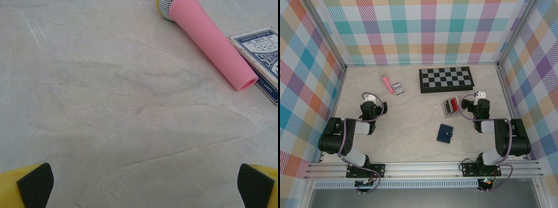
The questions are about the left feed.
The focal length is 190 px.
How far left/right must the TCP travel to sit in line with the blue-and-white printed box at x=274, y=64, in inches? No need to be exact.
right 5 in
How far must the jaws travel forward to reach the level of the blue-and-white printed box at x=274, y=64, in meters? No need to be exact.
0.12 m
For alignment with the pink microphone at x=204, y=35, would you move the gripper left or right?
right
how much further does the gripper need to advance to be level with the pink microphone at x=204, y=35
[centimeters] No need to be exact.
15 cm
